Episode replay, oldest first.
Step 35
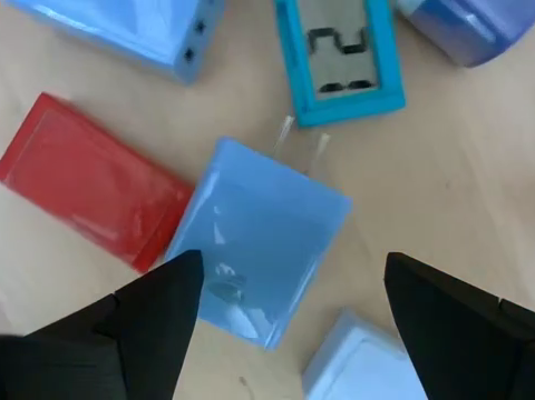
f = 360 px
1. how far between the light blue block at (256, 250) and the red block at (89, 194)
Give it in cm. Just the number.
6.5
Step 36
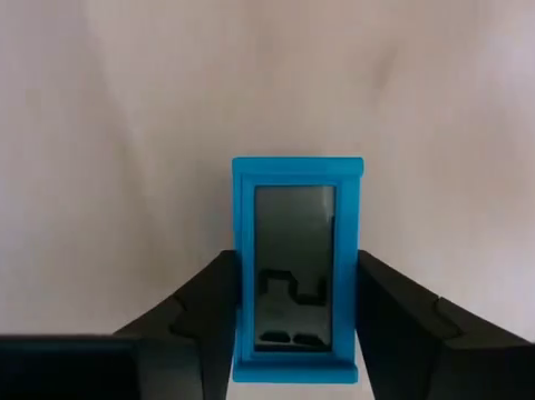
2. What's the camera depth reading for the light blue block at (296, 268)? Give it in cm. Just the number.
9.7
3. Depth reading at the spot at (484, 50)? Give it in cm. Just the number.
14.4
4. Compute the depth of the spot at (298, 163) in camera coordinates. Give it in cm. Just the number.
9.2
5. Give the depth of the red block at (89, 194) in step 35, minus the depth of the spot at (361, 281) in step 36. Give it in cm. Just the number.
3.5
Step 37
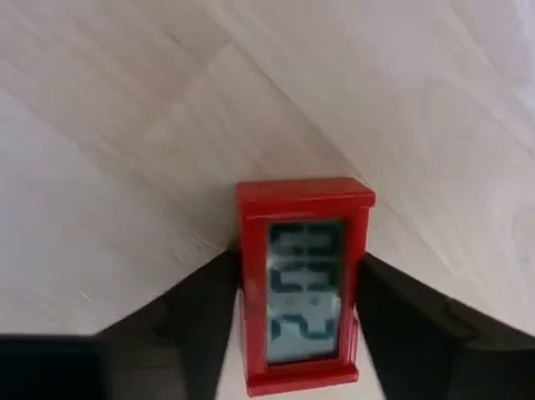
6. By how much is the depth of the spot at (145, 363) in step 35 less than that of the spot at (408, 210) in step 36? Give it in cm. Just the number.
7.0
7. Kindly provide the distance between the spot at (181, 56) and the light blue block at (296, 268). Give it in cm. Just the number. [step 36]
7.8
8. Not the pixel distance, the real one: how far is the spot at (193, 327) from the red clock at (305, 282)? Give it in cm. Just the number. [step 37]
4.2
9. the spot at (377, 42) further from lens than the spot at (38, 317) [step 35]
no
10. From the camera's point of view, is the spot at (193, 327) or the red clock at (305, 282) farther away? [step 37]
red clock at (305, 282)
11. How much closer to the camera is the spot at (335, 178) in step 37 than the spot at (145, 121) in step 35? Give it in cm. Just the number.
3.4
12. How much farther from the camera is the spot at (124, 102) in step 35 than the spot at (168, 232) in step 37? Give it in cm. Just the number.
3.5
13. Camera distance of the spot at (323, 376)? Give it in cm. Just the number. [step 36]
9.4
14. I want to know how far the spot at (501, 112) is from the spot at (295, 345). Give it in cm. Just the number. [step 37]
8.8
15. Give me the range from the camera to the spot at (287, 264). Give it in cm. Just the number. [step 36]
9.7
